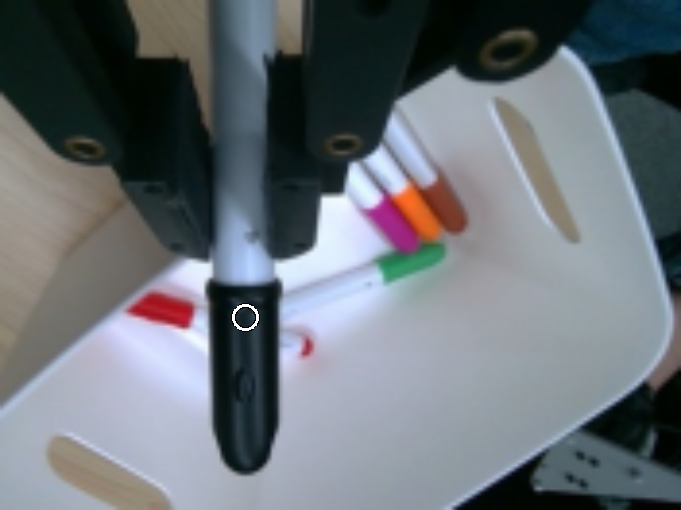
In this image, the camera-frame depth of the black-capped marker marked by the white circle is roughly 4.0 in.
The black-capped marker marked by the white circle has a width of 0.6 in.
